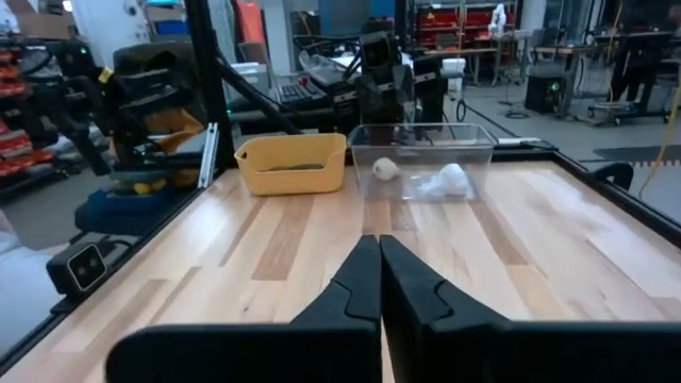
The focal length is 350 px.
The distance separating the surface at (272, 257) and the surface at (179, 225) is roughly 0.19 m.
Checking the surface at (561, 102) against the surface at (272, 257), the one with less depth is the surface at (272, 257).
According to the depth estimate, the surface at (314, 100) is 1.05 m from the camera.
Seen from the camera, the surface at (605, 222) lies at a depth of 0.47 m.
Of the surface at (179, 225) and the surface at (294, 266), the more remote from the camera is the surface at (179, 225).
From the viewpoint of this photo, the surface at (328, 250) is 0.44 m away.
